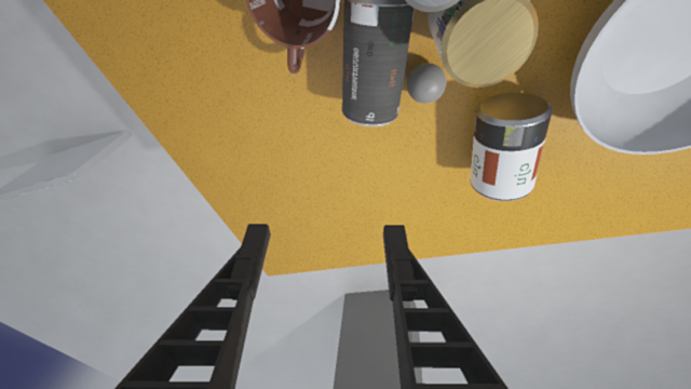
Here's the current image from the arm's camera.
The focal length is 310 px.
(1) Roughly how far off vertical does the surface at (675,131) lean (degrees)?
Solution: around 28°
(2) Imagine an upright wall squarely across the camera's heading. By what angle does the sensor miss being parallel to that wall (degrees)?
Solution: around 48°
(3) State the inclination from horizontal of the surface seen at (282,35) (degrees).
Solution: around 85°
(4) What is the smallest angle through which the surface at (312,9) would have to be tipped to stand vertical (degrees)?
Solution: around 90°
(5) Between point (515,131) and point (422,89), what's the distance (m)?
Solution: around 0.104 m
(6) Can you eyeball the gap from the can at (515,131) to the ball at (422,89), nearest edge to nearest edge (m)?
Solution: around 0.043 m
